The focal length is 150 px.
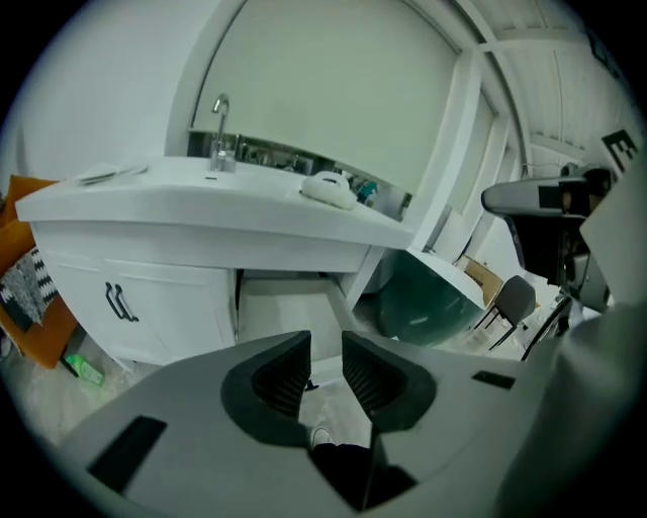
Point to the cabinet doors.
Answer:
(132,298)

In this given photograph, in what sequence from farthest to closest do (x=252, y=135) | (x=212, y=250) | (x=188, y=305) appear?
(x=252, y=135), (x=188, y=305), (x=212, y=250)

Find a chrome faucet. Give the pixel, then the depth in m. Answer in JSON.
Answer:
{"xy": [220, 131], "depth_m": 0.362}

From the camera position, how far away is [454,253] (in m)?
1.634

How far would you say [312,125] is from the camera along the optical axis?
25.15 inches

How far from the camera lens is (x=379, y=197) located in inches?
59.52

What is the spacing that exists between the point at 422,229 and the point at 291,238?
123.9 centimetres

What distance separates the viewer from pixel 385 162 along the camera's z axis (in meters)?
0.878

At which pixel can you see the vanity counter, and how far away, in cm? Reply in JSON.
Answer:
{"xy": [201, 201], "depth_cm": 14.7}

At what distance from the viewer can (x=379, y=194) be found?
1.503 m

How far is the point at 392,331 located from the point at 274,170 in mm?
1071

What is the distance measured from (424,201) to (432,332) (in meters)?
0.981

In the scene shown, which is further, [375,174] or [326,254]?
[375,174]

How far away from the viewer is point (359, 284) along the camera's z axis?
1.309 feet

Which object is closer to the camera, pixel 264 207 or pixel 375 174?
pixel 264 207

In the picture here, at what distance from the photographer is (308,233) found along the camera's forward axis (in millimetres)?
226

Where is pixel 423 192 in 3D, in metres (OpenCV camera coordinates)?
(0.798, -0.526, 1.066)

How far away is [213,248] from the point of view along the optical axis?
0.213 metres

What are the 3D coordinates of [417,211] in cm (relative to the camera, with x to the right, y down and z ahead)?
(76.2, -37.5, 112.9)

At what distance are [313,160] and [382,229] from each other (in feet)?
2.954
